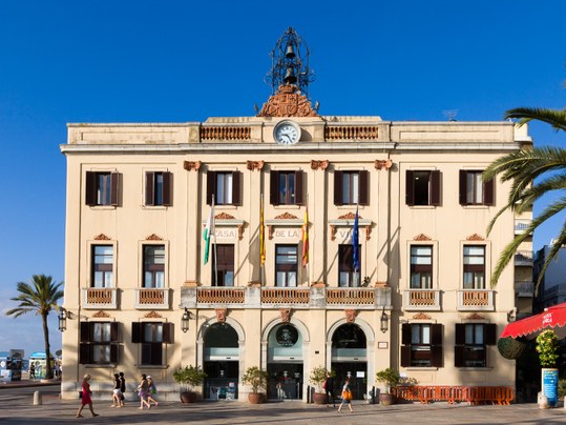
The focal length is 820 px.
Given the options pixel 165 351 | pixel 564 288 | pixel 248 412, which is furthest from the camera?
pixel 564 288

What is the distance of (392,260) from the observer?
3911cm

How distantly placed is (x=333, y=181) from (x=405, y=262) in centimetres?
522

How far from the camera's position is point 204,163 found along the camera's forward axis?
132 feet

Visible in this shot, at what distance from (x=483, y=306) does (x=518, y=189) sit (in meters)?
15.7

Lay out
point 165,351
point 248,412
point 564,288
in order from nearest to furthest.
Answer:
point 248,412 < point 165,351 < point 564,288

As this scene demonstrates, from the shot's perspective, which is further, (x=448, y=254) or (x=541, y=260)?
(x=541, y=260)

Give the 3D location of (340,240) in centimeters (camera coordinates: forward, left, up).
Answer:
(3935, -278, -134)

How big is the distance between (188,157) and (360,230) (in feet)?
30.0

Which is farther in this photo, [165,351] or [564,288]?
[564,288]

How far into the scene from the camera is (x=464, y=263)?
128 ft

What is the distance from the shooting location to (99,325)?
40.0 meters

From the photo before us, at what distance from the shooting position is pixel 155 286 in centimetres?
4003

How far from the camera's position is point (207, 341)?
130 feet

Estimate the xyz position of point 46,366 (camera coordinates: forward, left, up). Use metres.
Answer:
(65.52, 18.57, -12.09)

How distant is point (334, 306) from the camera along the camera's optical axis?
38.8 meters

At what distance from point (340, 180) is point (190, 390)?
40.0 feet

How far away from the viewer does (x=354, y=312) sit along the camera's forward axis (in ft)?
127

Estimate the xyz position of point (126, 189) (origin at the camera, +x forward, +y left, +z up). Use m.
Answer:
(40.46, 7.66, 1.11)

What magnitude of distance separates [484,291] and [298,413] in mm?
11212

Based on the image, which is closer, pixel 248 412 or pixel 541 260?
pixel 248 412

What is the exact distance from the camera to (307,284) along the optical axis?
129 ft

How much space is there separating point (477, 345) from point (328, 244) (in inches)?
333
